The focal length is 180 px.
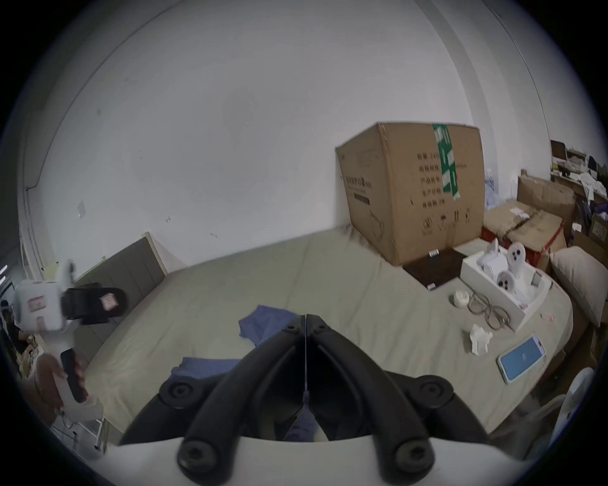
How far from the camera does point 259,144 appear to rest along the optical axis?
97.0cm

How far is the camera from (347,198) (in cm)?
110.0

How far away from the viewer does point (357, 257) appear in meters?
0.74

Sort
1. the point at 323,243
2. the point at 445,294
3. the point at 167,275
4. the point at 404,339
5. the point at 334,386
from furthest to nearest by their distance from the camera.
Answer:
the point at 167,275 > the point at 323,243 > the point at 445,294 > the point at 404,339 > the point at 334,386

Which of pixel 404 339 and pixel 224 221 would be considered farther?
pixel 224 221

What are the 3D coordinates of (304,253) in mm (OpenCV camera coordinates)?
(3, 54, 906)

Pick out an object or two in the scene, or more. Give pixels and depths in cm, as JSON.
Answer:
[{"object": "shirt", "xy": [263, 323], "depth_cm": 50.2}]

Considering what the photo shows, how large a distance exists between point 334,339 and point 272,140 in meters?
1.13

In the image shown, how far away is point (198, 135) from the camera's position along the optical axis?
0.90 meters

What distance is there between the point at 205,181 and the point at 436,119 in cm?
177.1

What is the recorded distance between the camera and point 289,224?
116.6cm

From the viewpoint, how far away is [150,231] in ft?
3.60

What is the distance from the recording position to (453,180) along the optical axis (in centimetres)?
49.1

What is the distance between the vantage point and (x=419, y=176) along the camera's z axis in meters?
0.49

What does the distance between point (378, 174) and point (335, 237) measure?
1.653 ft

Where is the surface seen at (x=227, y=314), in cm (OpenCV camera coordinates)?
(-27.8, 25.8, 58.3)

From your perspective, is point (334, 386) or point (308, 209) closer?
point (334, 386)

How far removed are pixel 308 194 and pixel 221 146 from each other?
2.115ft
